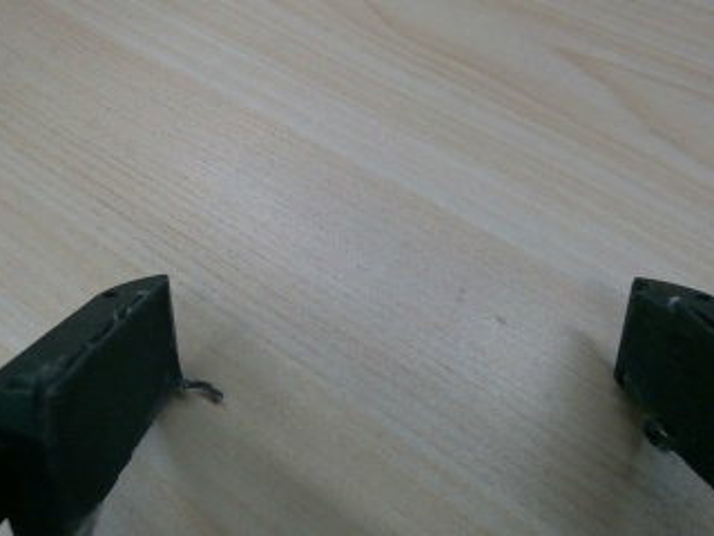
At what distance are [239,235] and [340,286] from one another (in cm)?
2.8

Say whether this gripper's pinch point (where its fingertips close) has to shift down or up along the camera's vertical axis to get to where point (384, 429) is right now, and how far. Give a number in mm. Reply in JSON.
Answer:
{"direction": "down", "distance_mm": 26}

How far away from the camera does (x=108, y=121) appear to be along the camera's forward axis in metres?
0.131

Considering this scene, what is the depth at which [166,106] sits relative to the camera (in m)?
0.134

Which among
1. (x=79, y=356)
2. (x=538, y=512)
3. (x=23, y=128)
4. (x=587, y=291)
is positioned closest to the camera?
(x=79, y=356)

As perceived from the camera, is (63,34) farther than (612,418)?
Yes

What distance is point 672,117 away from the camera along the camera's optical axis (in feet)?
0.439

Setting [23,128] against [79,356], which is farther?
[23,128]

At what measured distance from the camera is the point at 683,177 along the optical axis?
0.125 m

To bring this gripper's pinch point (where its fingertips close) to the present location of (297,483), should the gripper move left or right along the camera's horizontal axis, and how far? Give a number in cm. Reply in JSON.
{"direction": "left", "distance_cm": 1.9}

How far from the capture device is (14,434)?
0.182ft

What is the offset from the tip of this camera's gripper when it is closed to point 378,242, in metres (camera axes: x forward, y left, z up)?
(0.003, 0.003, 0.013)

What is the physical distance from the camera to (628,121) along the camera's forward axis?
133 millimetres

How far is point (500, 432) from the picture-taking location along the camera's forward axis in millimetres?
96

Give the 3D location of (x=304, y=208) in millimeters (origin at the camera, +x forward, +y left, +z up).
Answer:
(119, 13, 15)

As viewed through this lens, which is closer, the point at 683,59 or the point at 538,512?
the point at 538,512

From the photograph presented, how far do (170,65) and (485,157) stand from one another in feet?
0.309

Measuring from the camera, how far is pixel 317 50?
14.5 cm

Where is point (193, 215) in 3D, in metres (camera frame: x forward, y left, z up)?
(0.118, 0.040, 0.013)

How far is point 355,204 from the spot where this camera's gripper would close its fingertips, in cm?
2.5

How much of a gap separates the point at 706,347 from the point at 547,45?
11.1cm

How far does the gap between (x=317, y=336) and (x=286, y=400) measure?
1.5 cm

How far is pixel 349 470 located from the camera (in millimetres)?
93

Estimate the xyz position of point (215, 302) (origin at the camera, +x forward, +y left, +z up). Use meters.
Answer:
(0.108, 0.032, -0.008)

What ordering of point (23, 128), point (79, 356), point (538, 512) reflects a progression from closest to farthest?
1. point (79, 356)
2. point (538, 512)
3. point (23, 128)

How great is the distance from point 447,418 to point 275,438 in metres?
0.034

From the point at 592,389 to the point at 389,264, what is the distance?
50 millimetres
